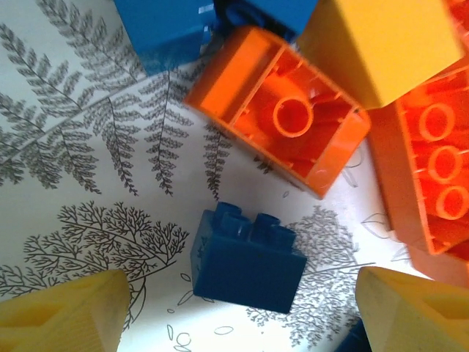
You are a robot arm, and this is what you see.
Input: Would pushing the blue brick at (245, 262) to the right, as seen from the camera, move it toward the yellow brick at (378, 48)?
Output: yes
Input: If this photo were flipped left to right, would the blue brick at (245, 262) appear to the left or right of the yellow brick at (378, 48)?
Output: right
